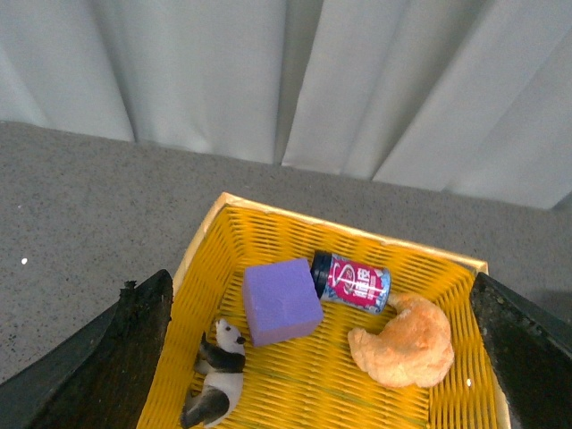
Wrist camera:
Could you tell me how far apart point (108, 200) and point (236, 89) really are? 19.8 cm
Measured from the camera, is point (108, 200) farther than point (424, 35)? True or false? true
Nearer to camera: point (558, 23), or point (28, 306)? point (558, 23)
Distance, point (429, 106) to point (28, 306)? 44.1 cm
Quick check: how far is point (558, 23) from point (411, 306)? 26.5 cm
